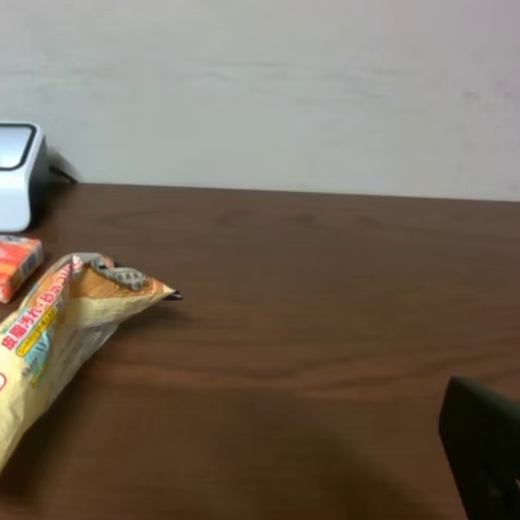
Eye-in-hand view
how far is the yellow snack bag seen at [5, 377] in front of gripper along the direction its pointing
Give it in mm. 115 mm
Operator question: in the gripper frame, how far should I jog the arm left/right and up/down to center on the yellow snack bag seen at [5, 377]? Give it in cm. left: 9.4 cm, down: 8.0 cm
